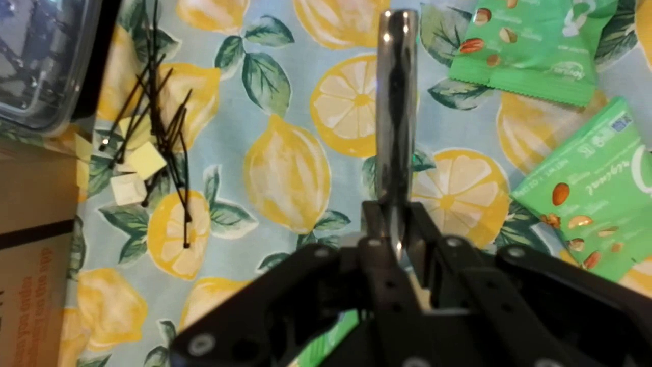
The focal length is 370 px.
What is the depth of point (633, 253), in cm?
24.3
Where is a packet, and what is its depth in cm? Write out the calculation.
Position in the image: (528, 49)
Edges: (469, 24), (595, 52)
Size in the image = √((595 − 469)² + (52 − 24)²) = 129 px
True size ≈ 7.9 cm
Depth = focal length × true size ÷ size in the image = 370 × 7.9 ÷ 129 = 22.7 cm
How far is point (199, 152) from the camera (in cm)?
30.7
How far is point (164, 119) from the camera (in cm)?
31.1
